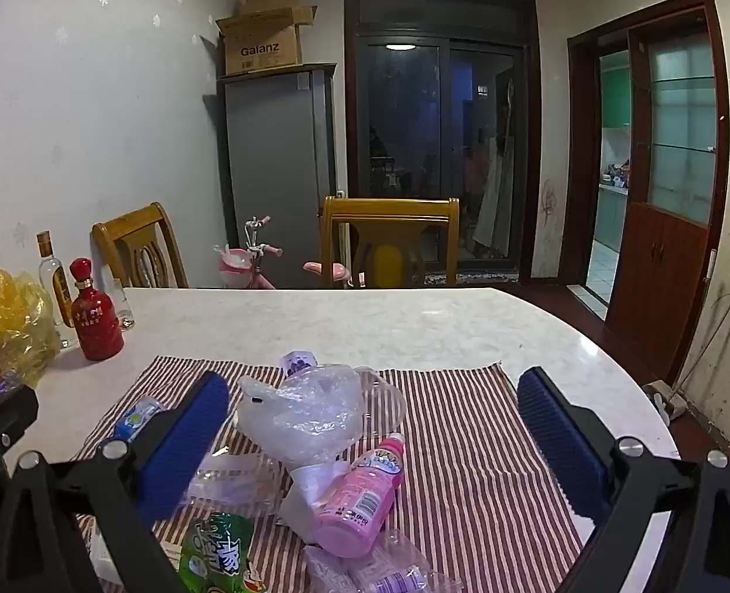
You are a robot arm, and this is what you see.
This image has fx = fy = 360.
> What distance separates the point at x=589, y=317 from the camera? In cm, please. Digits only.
221.8
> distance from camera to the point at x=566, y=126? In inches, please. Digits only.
89.6
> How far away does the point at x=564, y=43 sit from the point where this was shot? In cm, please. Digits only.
197.2
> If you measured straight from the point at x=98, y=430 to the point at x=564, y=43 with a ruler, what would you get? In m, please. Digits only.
3.332
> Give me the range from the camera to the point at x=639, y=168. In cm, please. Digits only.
163.9
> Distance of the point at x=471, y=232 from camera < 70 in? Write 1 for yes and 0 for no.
0
